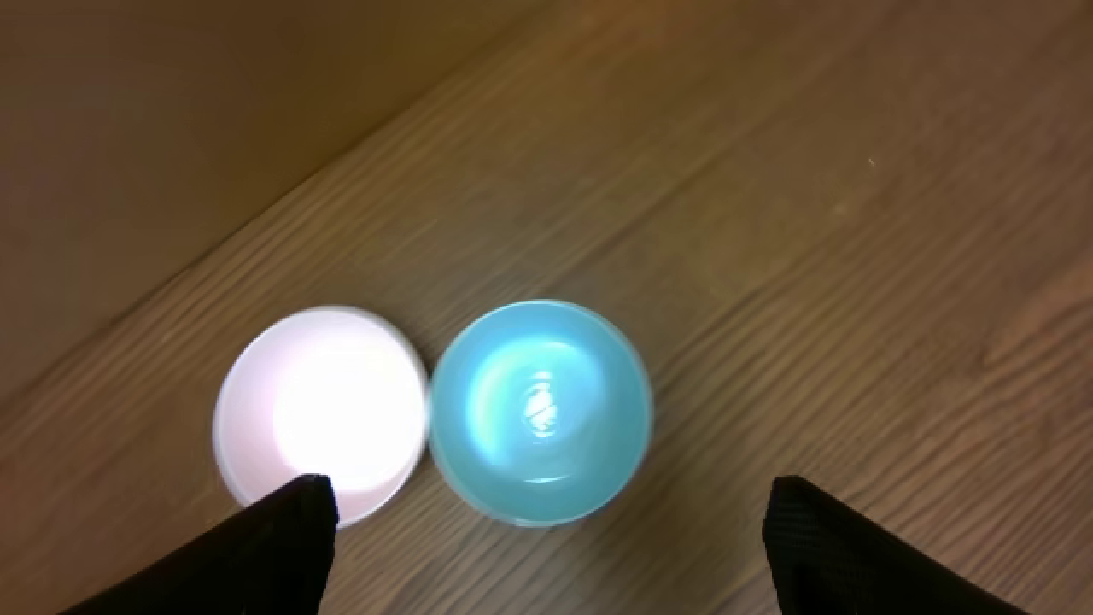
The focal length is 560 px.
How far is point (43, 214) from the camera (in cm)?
27.8
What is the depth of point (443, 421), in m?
0.32
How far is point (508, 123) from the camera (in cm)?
38.8
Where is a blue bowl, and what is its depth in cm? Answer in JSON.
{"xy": [540, 381], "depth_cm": 34.6}
